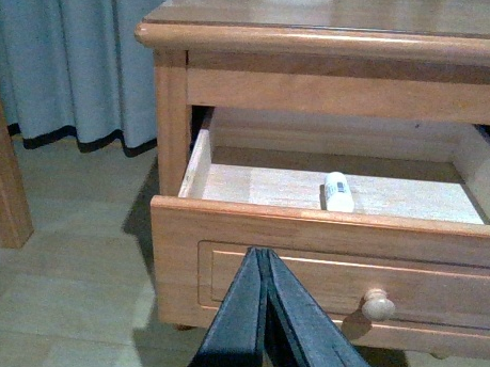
In the wrist view, the vertical jog that puts the tool tip in line with the knob is 18.4 centimetres down.
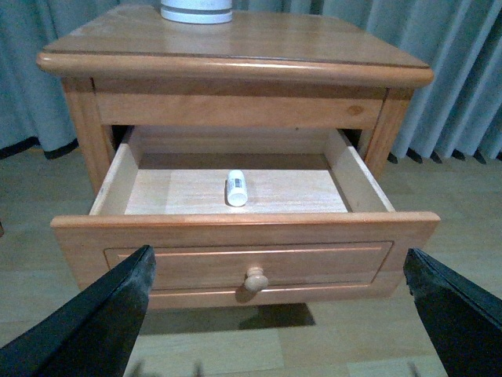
In the wrist view, the vertical jog that puts the tool tip in line with the knob is 16.5 centimetres down.
